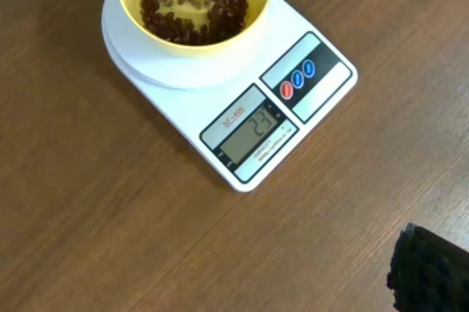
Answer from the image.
Prompt: Operator question: is the white scale at (245,101) to the gripper's left in this view?
Response: no

Prompt: Looking at this photo, what's the depth of the white scale at (245,101) in inches?
Response: 14.7 in

